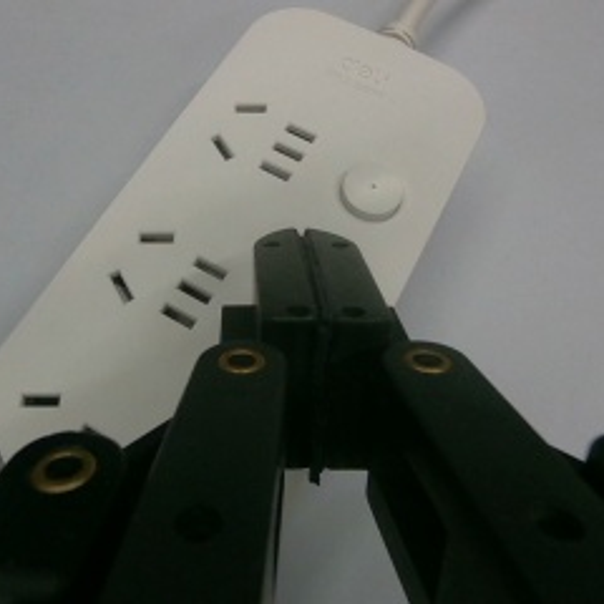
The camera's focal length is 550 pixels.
The round button sits 126 millimetres from the camera.
Edge to edge, the round button spans 14 millimetres.
